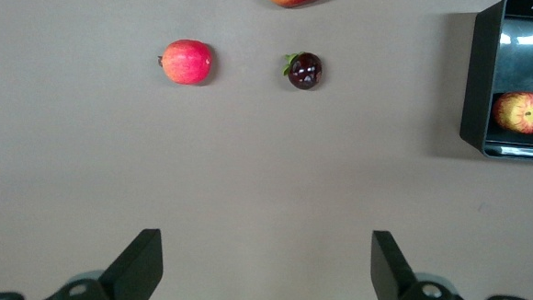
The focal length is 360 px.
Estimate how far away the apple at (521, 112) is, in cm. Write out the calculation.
True span ~ 6.6 cm
Endpoints: (521, 92), (521, 133)
Span in the image = 133 - 92 = 41 px
Depth = focal length * true span / span in the image = 360 * 6.6 / 41 = 58.0 cm
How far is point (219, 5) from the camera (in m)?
0.621
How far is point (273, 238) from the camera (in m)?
0.671
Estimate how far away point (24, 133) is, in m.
0.663
